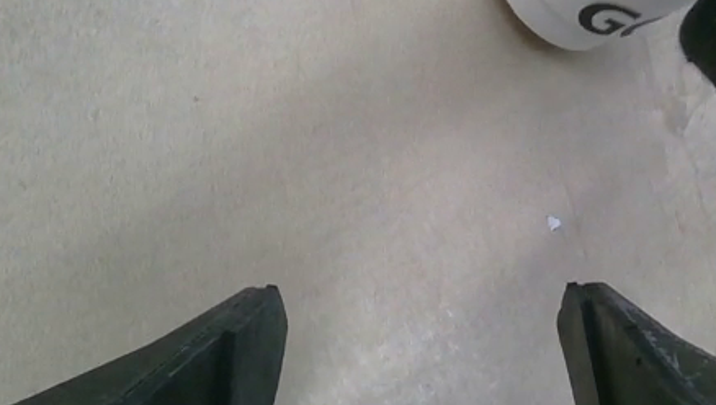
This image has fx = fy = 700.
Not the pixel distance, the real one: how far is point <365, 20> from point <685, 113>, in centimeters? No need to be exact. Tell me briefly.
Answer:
Measured point to point, point <365, 20> and point <685, 113> are 14 centimeters apart.
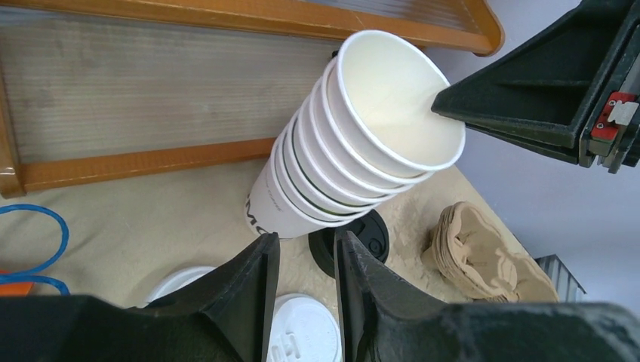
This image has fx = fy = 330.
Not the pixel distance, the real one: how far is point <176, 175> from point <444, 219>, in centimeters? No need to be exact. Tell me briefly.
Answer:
Measured point to point, point <176, 175> and point <444, 219> are 31 centimeters apart.
